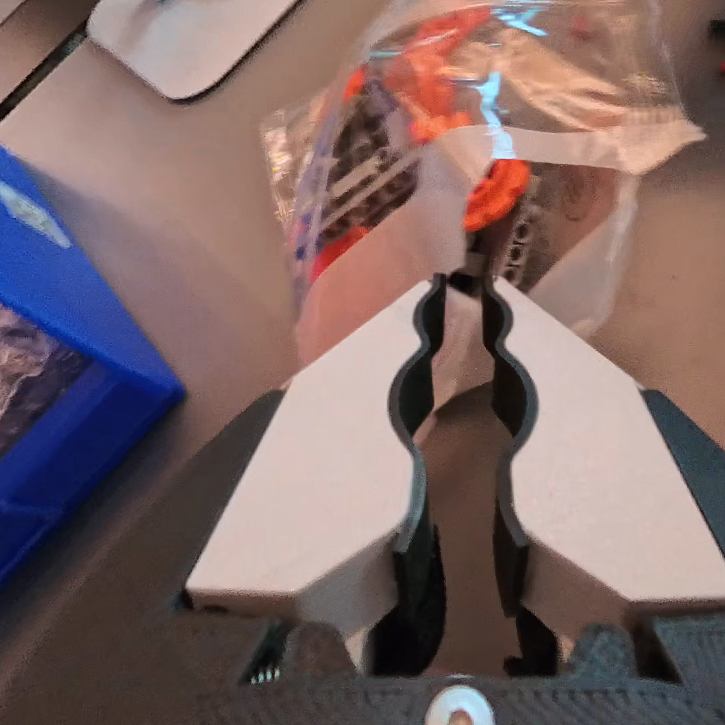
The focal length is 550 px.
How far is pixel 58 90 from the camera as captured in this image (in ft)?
1.37

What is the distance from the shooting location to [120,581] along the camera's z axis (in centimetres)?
7.3

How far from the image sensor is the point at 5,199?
301mm

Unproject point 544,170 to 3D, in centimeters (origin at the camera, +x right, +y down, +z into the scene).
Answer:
(5.2, -5.4, 14.3)

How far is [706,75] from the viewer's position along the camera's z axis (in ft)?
0.65

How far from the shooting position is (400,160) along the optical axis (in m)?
0.15

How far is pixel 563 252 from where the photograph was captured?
0.14 metres

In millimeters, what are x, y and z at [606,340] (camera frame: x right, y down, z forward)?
(90, -9, 185)

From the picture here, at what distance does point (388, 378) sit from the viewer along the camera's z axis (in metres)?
0.10

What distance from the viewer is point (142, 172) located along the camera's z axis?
0.34 meters

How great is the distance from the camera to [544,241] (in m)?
0.14
